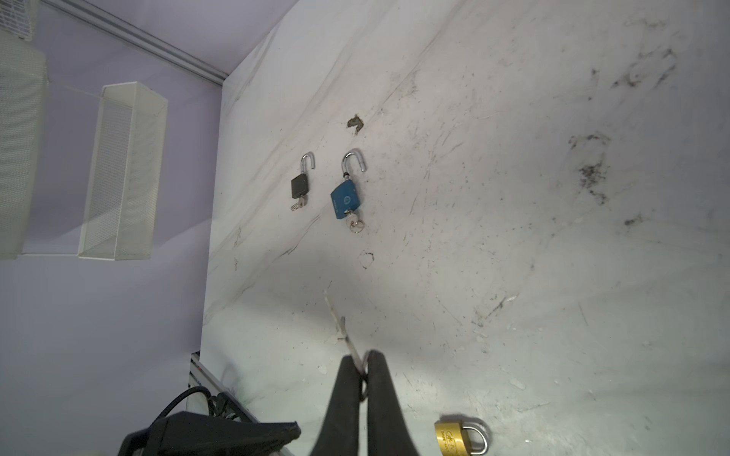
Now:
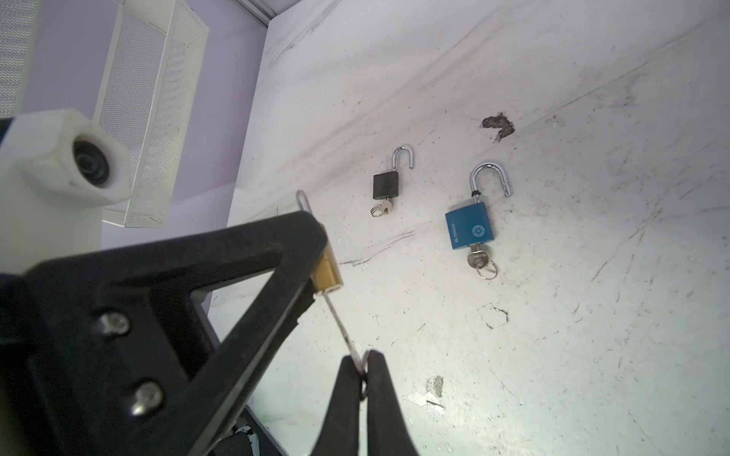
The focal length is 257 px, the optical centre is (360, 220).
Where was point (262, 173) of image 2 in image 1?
[228, 203]
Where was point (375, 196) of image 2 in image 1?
[294, 196]
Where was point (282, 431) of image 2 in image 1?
[257, 407]
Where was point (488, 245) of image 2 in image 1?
[359, 209]
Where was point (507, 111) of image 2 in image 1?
[359, 113]
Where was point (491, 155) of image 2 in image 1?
[353, 146]
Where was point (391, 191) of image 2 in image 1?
[303, 189]
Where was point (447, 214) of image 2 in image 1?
[331, 194]
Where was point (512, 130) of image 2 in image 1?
[362, 125]
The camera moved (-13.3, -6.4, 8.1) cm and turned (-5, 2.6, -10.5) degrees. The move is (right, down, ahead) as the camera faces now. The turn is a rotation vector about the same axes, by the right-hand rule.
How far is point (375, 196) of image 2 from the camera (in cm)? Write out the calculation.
Same point in image 1: (294, 196)
Lens distortion: small
Without the rotation = (294, 196) rotated by (5, -2.6, 10.5) degrees = (288, 160)
Parallax in x = 288 - 375 = -87 px
Pixels from centre = 288 - 360 = -72 px
Depth = (focal length × move right - pixels from centre × move ahead) / parallax = (257 × (-13.3) - (-72) × 8.1) / (-87) = (-3418.1 - (-583.2)) / (-87) = -2834.9 / (-87) = 32.6 cm
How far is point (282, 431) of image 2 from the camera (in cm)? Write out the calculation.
Same point in image 1: (257, 407)
Lens distortion: small, but non-square pixels can throw off triangulation
Depth by eye ≈ 37.1 cm
